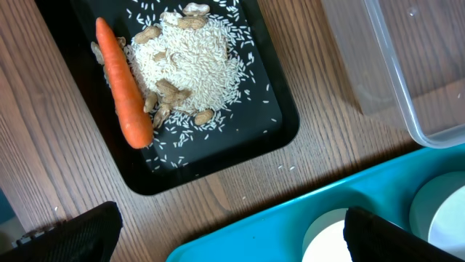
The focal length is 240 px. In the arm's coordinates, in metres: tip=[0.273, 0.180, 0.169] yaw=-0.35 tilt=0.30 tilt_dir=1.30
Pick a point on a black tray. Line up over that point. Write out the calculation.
Black tray: at (237, 145)
Spot straight below the gripper: (236, 138)
Offset right in the image ≈ 0.003 m
Offset up in the image ≈ -0.008 m
Image right, in the arm's axes = (cos(yaw), sin(yaw)) = (cos(-0.35), sin(-0.35)) = (0.939, -0.343)
Image up, in the arm's axes = (-sin(yaw), cos(yaw)) = (0.343, 0.939)
Move = offset right × image right + offset up × image up = 0.003 × (0.939, -0.343) + (-0.008) × (0.343, 0.939) = (0.000, -0.009) m
New position = tip + move = (0.273, 0.180) + (0.000, -0.009) = (0.273, 0.171) m
Distance to move = √(0.000² + (-0.009)²) = 0.009 m
Lined up already (within 0.02 m)? 0.009 < 0.02, so yes
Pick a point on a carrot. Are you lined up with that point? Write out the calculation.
Carrot: at (134, 119)
Spot straight below the gripper: (236, 138)
Offset right in the image ≈ -0.103 m
Offset up in the image ≈ 0.022 m
Image right, in the arm's axes = (cos(yaw), sin(yaw)) = (cos(-0.35), sin(-0.35)) = (0.939, -0.343)
Image up, in the arm's axes = (-sin(yaw), cos(yaw)) = (0.343, 0.939)
Move = offset right × image right + offset up × image up = -0.103 × (0.939, -0.343) + 0.022 × (0.343, 0.939) = (-0.089, 0.056) m
New position = tip + move = (0.273, 0.180) + (-0.089, 0.056) = (0.184, 0.236) m
Distance to move = √((-0.089)² + 0.056²) = 0.105 m
Lined up (within 0.02 m)? 0.105 ≥ 0.02, so no
